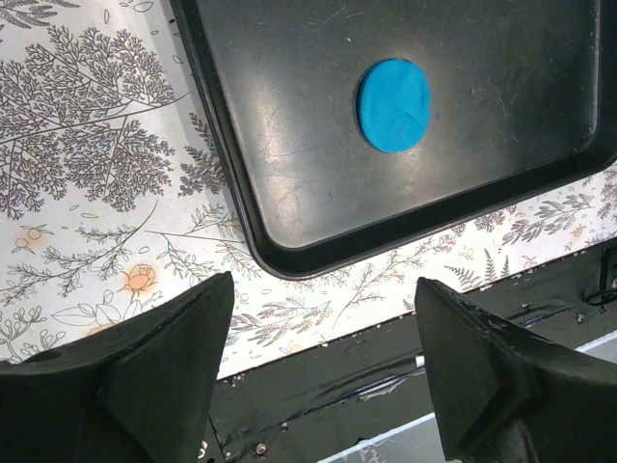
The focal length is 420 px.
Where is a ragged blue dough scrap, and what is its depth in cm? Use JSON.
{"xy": [395, 92], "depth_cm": 29.5}
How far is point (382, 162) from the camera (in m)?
0.31
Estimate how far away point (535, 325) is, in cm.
42.4
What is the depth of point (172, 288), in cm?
29.1
